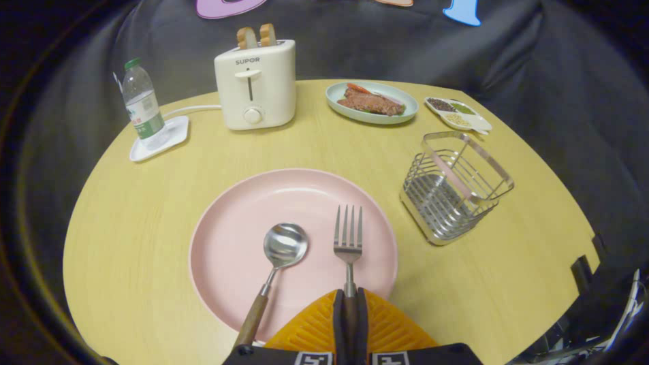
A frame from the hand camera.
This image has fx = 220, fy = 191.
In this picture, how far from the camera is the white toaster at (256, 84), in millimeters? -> 295
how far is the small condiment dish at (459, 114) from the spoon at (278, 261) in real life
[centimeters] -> 52.6
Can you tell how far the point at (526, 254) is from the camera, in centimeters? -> 19.9
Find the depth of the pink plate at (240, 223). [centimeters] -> 23.0
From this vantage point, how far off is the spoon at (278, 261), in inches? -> 7.7
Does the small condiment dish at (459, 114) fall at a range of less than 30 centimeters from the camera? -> No
